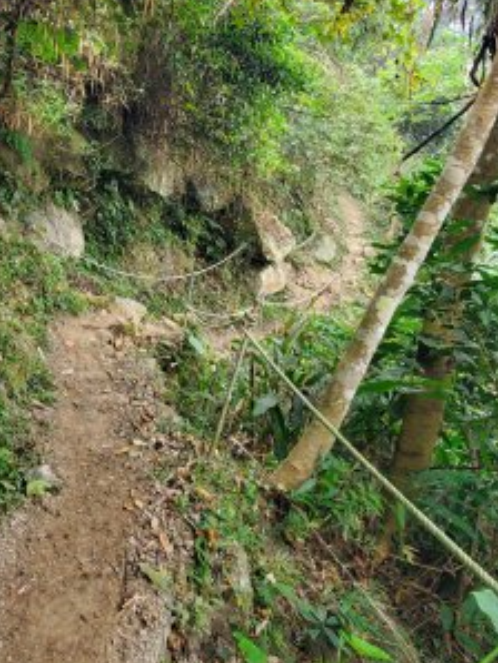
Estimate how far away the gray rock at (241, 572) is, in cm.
327.6
